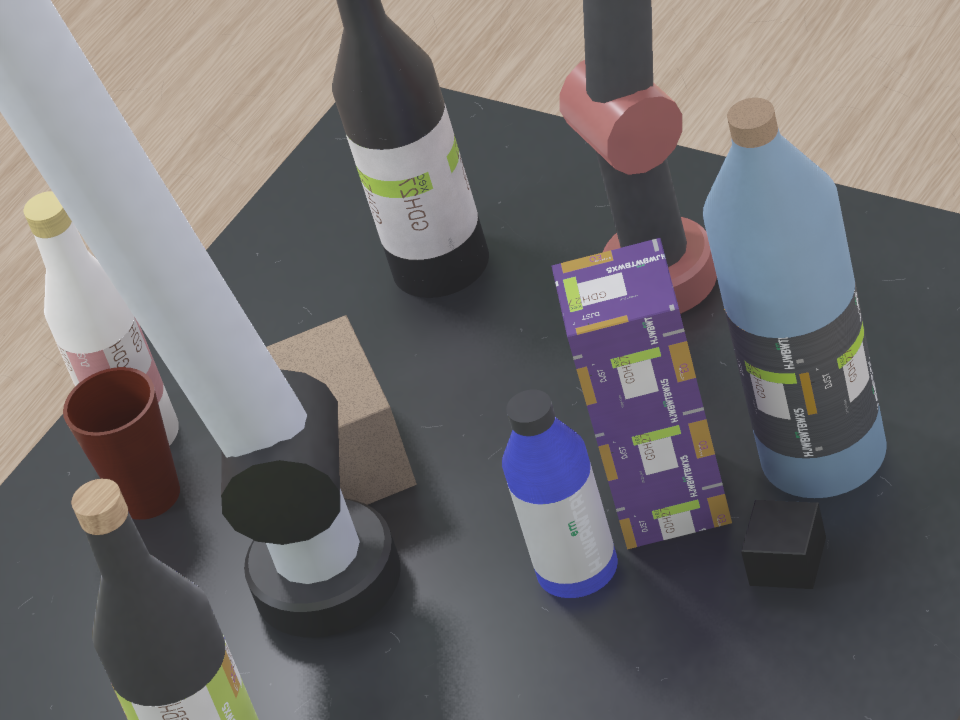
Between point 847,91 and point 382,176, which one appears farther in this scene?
point 847,91

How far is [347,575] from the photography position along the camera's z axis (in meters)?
2.233

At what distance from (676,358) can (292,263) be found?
496 millimetres

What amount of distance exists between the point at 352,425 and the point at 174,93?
5.156 feet

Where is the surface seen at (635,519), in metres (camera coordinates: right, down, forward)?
(0.106, 0.108, 2.221)

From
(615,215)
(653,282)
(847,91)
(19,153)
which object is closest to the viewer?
(653,282)

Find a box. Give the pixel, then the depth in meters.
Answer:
(359, 409), 2.279 meters

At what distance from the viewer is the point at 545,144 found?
2.567m

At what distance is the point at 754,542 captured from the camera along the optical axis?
2170mm

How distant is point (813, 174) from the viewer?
82.07 inches

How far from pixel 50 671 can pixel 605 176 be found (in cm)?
52.5

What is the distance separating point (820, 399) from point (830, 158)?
1310 mm

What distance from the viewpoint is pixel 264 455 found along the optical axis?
2139mm

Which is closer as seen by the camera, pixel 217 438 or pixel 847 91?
pixel 217 438

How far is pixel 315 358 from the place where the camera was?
2327 millimetres

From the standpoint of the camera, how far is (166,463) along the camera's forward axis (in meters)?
2.345

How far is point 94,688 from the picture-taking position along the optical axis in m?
2.258

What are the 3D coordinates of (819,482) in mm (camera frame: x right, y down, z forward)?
(231, 83, 2224)
